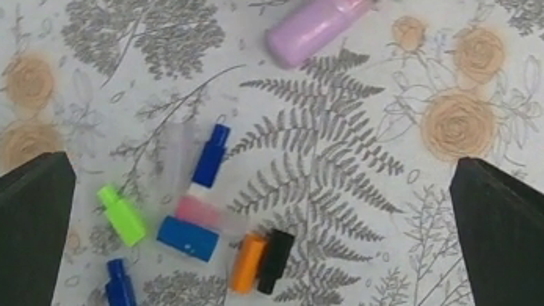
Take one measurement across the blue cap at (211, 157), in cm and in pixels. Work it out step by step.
Physical span: about 3.3 cm
Edges: (201, 184), (224, 125)
Span in the image = sqrt((224 - 201)^2 + (184 - 125)^2) = 63 px
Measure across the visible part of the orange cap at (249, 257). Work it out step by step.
Physical span: about 3.3 cm
Edges: (238, 292), (257, 234)
Span in the image = sqrt((257 - 238)^2 + (292 - 234)^2) = 61 px
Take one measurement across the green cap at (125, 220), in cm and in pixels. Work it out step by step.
Physical span: about 3.6 cm
Edges: (102, 187), (140, 241)
Span in the image = sqrt((140 - 102)^2 + (241 - 187)^2) = 66 px
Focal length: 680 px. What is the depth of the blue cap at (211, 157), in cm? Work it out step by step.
Depth = focal length * physical span / span in the image = 680 * 3.3 / 63 = 35.6 cm
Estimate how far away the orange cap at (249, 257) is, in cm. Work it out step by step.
Depth = focal length * physical span / span in the image = 680 * 3.3 / 61 = 36.8 cm
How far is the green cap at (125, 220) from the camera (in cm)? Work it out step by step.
Depth = focal length * physical span / span in the image = 680 * 3.6 / 66 = 37.1 cm
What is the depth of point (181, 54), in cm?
37.4
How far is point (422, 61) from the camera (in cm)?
36.7
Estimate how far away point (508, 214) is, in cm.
11.6
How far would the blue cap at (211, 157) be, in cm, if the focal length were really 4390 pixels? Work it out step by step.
Depth = focal length * physical span / span in the image = 4390 * 3.3 / 63 = 230.0 cm
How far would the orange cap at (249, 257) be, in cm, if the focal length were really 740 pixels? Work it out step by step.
Depth = focal length * physical span / span in the image = 740 * 3.3 / 61 = 40.0 cm
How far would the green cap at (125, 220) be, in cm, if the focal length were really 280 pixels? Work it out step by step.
Depth = focal length * physical span / span in the image = 280 * 3.6 / 66 = 15.3 cm
